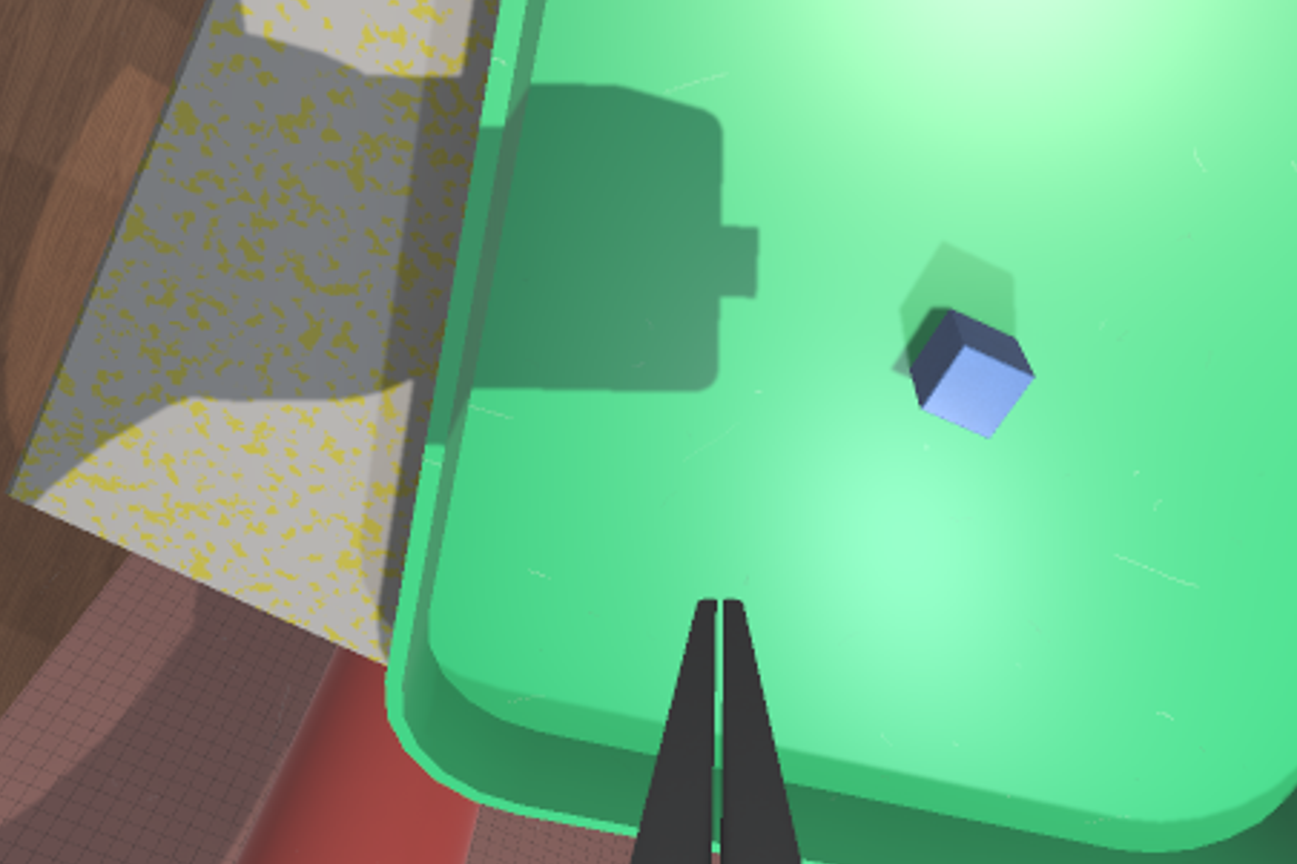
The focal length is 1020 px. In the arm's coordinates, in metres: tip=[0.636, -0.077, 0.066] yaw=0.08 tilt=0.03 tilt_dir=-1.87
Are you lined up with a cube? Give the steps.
Cube: pixel (971, 374)
Going straight down, the gripper lands at: (730, 279)
Error right in the image ≈ 0.056 m
Error up in the image ≈ -0.015 m
Image right, in the arm's axes = (cos(yaw), sin(yaw)) = (cos(0.08), sin(0.08)) = (0.997, 0.080)
Image up, in the arm's axes = (-sin(yaw), cos(yaw)) = (-0.080, 0.997)
Move = error right × image right + error up × image up = 0.056 × (0.997, 0.080) + (-0.015) × (-0.080, 0.997) = (0.057, -0.010) m
New position = tip + move = (0.636, -0.077) + (0.057, -0.010) = (0.693, -0.087) m
Distance to move = √(0.057² + (-0.010)²) = 0.058 m
Lined up (within 0.02 m)? 0.058 ≥ 0.02, so no
